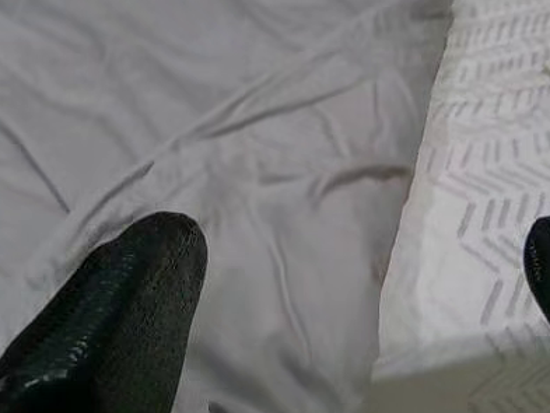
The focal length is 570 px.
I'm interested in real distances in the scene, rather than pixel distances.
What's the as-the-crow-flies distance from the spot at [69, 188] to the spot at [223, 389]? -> 21.3 cm
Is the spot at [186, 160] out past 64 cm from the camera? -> no
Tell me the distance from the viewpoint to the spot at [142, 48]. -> 61.0 cm
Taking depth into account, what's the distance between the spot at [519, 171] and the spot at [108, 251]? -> 44.9 cm
